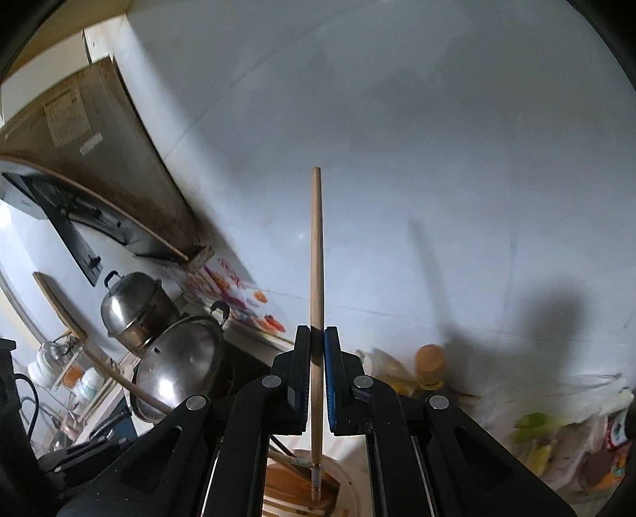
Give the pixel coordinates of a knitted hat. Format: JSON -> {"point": null}
Do you see a capped bottle anywhere? Format: JSON -> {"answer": true}
